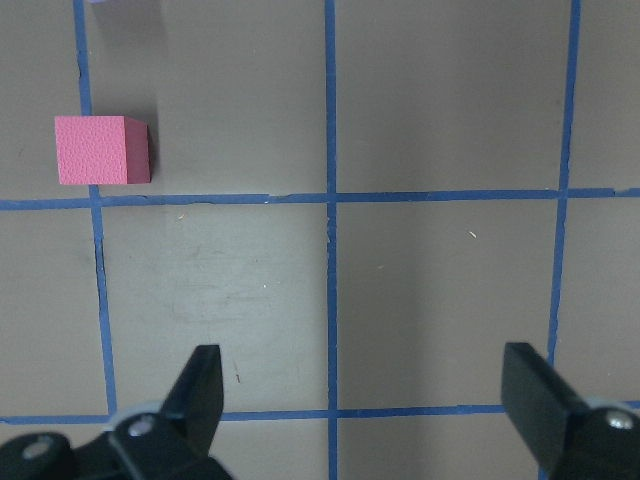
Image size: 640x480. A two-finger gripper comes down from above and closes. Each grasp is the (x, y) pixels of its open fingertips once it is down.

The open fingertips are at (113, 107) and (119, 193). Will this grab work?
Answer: Yes

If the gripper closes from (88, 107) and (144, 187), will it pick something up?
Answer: Yes

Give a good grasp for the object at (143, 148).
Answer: [[97, 198], [100, 102]]

